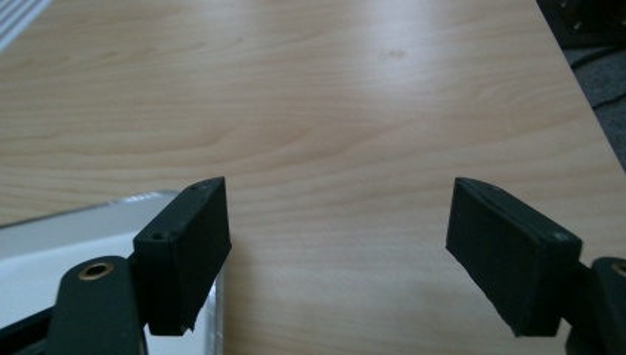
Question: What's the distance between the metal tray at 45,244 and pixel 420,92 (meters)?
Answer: About 0.22 meters apart.

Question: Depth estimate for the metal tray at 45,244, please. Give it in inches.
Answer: I'd estimate 6 inches.

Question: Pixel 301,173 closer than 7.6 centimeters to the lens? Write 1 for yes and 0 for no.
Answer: 0

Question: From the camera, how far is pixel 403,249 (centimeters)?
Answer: The camera is 14 centimeters from pixel 403,249.

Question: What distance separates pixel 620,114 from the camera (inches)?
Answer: Around 37 inches.

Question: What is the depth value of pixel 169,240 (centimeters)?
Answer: Around 7 centimeters.

